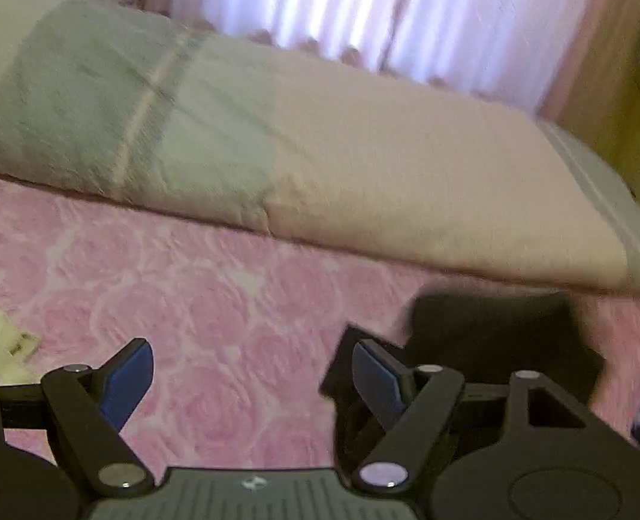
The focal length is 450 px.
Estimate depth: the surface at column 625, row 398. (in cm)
73.0 cm
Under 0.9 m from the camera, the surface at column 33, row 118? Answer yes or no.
yes
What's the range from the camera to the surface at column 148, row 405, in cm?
52.0 cm
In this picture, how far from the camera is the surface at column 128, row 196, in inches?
29.1 in
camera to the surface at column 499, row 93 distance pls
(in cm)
170.9 cm
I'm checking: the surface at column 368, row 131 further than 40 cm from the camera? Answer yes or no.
yes
